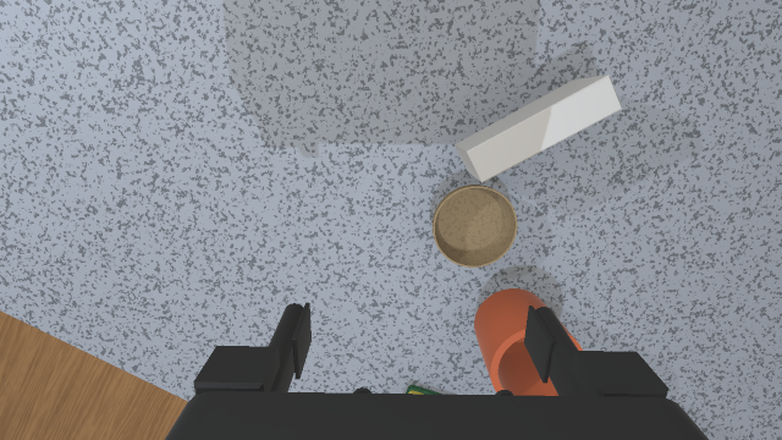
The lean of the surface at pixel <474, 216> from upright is 90 degrees.
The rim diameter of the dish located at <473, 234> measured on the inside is 51 millimetres.
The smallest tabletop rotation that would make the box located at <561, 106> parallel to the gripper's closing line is 29 degrees.
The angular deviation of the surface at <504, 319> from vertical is 1 degree.
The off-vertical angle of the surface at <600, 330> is 90 degrees.
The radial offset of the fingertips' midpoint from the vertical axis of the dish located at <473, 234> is 44 millimetres.
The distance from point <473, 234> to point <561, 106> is 100 millimetres.
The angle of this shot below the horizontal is 75 degrees.
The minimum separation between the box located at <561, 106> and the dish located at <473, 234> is 6 millimetres.
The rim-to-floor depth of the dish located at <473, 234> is 17 millimetres.
